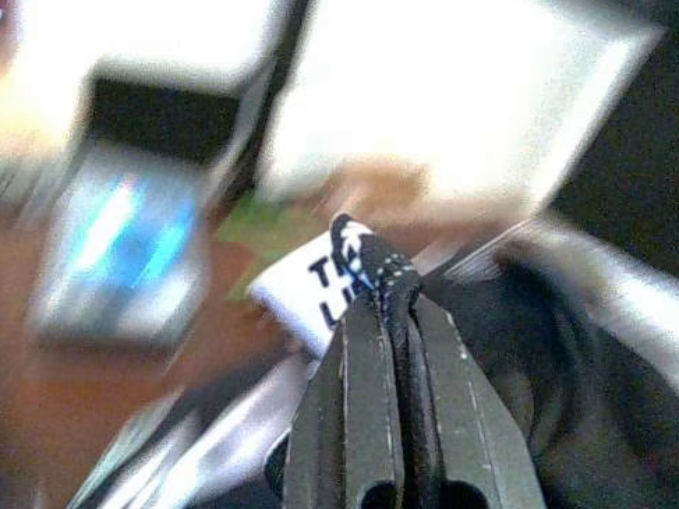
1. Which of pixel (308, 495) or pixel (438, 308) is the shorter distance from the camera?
That would be pixel (308, 495).
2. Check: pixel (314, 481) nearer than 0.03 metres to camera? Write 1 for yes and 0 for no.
0
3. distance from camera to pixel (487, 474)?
Its depth is about 0.068 metres.
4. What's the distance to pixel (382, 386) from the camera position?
I'd estimate 0.080 metres.
